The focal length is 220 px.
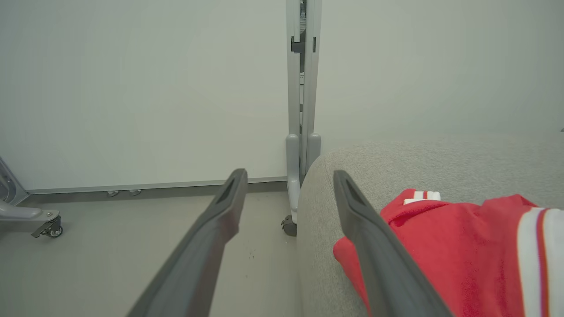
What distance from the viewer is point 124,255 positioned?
1.926 feet

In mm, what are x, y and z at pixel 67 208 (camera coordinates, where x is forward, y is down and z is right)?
(754, 184, -775)

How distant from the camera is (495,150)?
302 mm

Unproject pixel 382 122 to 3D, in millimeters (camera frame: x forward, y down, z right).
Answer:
(665, -110, 313)

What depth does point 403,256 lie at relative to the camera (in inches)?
2.52

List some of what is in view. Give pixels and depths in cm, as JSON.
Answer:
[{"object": "grey seat", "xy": [440, 162], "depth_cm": 28.6}]

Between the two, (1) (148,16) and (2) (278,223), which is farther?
(2) (278,223)

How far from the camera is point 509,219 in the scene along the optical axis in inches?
5.72

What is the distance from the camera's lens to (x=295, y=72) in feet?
1.919

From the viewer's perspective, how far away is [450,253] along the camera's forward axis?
0.465 feet

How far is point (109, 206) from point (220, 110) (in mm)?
554

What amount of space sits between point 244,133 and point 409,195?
519 millimetres

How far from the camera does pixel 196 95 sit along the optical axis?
1.961 feet

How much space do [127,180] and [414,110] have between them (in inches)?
37.59

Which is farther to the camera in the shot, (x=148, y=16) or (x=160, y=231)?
(x=160, y=231)

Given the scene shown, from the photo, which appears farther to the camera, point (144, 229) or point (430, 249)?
point (144, 229)

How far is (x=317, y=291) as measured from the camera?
0.242 meters

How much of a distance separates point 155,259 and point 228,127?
1.353 feet
